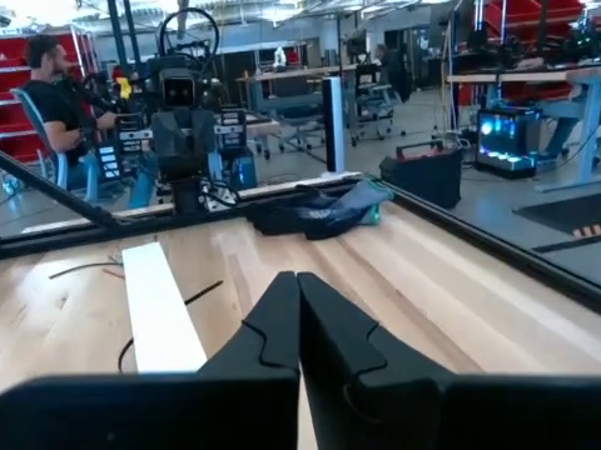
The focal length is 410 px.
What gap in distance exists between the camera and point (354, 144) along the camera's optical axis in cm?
452.4

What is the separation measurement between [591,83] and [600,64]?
0.132 meters

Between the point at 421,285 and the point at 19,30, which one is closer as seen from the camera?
the point at 421,285

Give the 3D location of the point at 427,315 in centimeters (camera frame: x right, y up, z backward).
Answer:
(12.5, -9.0, -41.9)

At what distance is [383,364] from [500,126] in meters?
3.870

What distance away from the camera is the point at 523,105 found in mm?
3496

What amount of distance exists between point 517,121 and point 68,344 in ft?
11.912

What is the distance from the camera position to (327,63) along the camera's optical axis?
462.1cm

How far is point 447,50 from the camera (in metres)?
3.948

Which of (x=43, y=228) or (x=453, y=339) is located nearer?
(x=453, y=339)

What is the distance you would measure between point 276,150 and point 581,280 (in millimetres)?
4473

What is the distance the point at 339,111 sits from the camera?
12.135ft

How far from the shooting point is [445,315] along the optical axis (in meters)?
0.417

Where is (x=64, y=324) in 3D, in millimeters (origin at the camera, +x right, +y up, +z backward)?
(-278, -117, -456)

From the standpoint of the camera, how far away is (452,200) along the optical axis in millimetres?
2840

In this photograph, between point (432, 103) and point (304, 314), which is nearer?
point (304, 314)

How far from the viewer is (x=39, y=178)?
25.70 inches

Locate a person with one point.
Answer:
(54,101)
